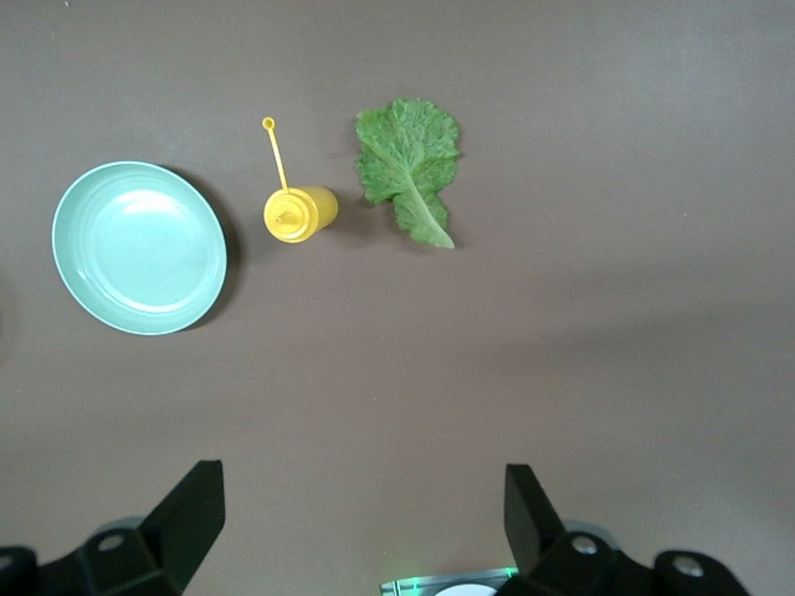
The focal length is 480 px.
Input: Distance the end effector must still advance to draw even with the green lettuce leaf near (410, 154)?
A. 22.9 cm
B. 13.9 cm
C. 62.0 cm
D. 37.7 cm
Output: D. 37.7 cm
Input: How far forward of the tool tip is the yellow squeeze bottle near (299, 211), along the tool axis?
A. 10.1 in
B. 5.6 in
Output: A. 10.1 in
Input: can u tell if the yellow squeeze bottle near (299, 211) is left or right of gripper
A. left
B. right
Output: A. left
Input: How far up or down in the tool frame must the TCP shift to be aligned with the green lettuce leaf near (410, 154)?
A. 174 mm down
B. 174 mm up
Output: B. 174 mm up
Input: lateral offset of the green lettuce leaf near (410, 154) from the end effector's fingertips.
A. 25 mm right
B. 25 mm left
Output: A. 25 mm right
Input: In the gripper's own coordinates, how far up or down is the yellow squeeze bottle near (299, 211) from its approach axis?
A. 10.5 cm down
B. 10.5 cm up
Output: B. 10.5 cm up
